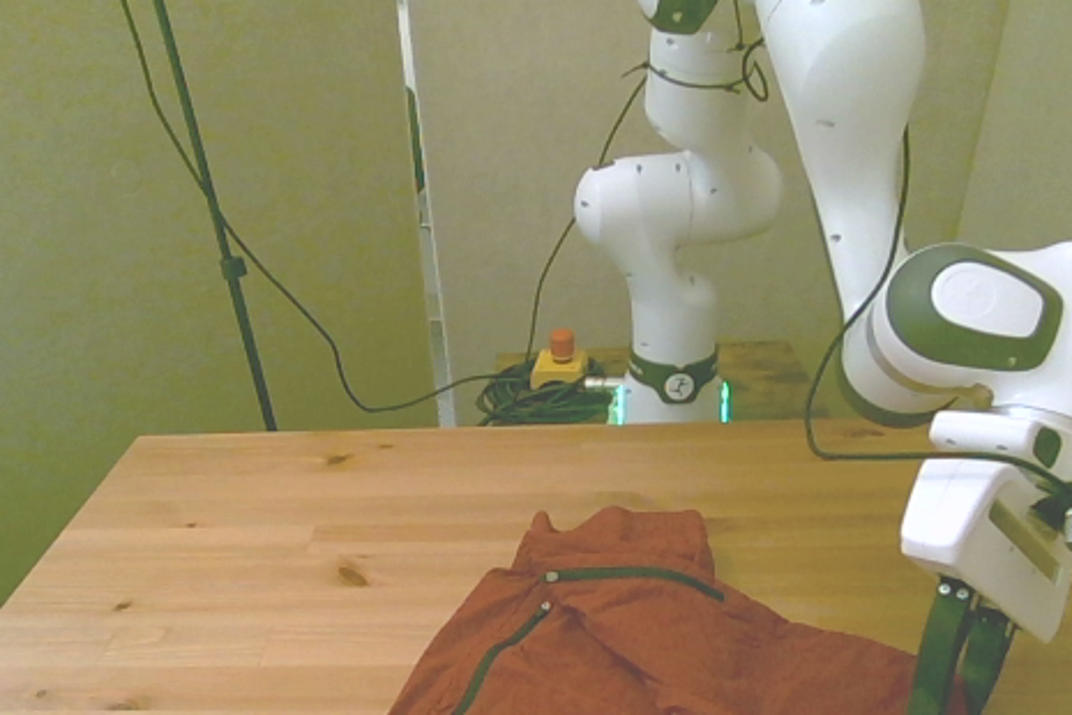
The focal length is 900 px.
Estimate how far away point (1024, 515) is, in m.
0.584
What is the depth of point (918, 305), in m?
0.591
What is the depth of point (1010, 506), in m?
0.574
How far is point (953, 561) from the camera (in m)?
0.542
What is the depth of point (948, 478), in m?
0.547
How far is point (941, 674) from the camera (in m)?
0.569
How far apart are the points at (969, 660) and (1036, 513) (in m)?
0.109
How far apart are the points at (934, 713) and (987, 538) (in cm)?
11.5
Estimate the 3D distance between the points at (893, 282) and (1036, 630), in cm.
26.7
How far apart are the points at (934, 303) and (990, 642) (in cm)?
23.0
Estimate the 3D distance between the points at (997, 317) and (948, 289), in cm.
3.5
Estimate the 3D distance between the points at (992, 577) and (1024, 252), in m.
0.225
